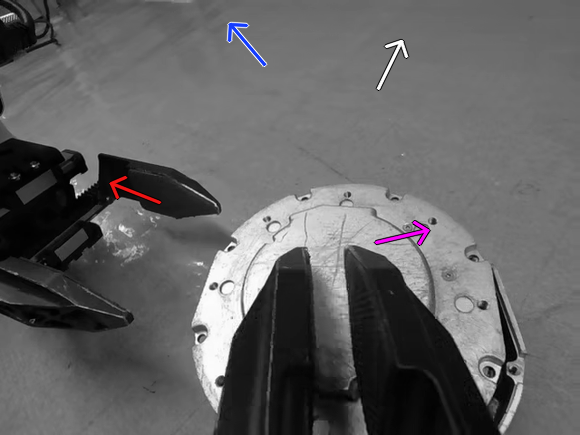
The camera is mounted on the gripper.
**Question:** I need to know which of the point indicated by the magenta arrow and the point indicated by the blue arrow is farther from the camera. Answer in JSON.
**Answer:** {"answer": "point indicated by the blue arrow"}

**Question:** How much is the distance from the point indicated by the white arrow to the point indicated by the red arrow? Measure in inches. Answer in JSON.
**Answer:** {"answer_in": 9.9}

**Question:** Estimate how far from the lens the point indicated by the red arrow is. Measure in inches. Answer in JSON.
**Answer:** {"answer_in": 7.9}

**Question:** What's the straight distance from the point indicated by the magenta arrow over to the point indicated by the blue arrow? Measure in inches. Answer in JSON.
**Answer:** {"answer_in": 16.8}

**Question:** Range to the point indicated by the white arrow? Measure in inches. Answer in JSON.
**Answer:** {"answer_in": 11.7}

